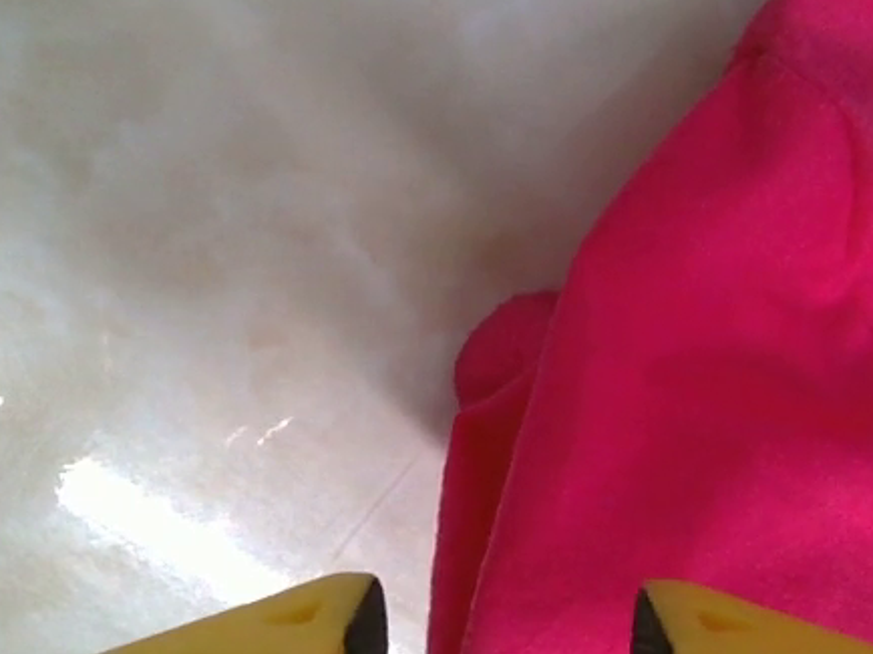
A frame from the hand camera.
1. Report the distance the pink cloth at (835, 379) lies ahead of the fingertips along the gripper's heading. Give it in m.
0.058
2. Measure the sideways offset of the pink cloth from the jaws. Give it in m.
right: 0.060
